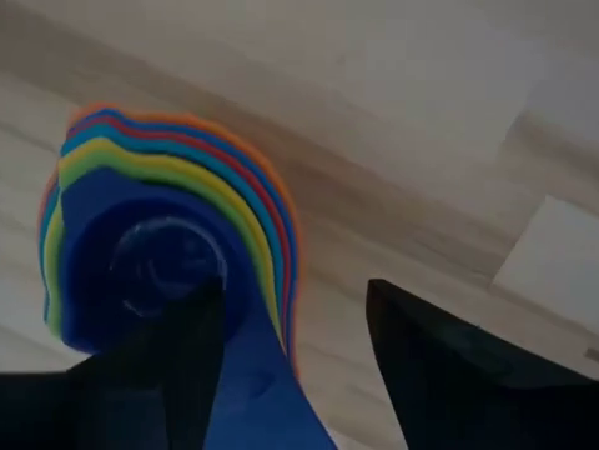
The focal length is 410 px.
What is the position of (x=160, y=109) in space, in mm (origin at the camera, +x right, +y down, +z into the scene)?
(-57, -48, 162)

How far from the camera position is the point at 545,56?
0.508 ft

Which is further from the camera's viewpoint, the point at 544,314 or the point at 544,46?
the point at 544,314

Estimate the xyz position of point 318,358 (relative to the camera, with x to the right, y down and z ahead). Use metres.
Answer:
(0.008, 0.060, 0.184)

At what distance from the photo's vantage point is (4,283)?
0.181 m

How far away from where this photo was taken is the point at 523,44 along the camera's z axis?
15.4cm

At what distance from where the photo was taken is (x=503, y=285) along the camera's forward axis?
17.4 centimetres

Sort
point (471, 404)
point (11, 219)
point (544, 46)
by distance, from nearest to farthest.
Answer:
point (471, 404) → point (544, 46) → point (11, 219)

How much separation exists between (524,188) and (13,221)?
22.0 cm

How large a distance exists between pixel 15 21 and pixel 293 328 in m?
0.174

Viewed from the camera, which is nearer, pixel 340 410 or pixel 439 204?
pixel 439 204

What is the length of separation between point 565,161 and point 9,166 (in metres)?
0.231

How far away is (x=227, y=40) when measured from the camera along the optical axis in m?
0.156

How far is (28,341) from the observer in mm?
188

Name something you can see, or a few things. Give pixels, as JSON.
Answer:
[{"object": "measuring cups", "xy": [166, 250]}]

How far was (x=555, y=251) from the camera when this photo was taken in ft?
0.558

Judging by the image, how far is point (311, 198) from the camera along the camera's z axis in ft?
0.552
